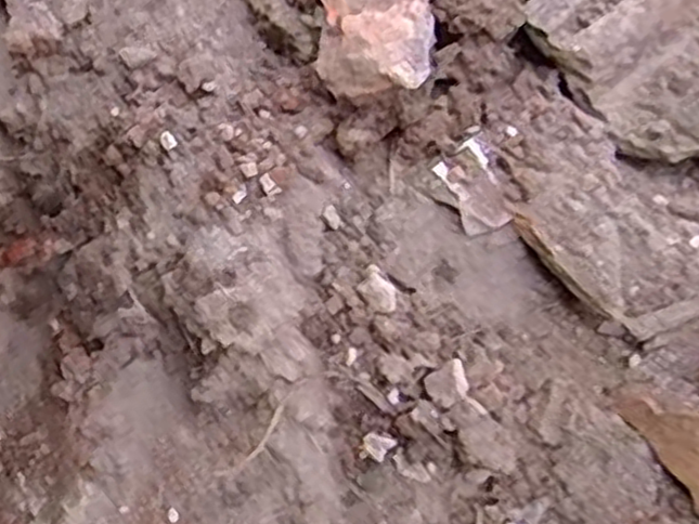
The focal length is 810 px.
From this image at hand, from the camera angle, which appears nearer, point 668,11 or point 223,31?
point 223,31

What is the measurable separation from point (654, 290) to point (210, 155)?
0.282m

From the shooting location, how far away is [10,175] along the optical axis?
0.560m

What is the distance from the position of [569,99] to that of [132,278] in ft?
0.986

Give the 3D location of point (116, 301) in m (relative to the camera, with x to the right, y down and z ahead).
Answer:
(-0.159, 0.027, 0.526)

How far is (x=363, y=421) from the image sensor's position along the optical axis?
0.533m

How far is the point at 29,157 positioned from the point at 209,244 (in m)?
0.164

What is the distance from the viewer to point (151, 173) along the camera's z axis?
510 millimetres

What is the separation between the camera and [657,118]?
1.811ft

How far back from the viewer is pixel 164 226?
20.05 inches

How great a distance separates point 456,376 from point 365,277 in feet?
0.261

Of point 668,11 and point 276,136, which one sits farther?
point 668,11

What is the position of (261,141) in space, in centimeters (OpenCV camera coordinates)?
(-5.6, -7.3, 49.2)

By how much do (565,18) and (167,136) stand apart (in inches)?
9.77

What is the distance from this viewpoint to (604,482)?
1.737 ft

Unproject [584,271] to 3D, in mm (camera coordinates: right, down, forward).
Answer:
(129, 6, 507)

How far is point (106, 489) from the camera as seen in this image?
575 mm

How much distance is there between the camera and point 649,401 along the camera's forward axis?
52.4 centimetres

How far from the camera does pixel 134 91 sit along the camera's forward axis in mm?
504

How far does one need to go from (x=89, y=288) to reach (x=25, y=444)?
0.157 metres
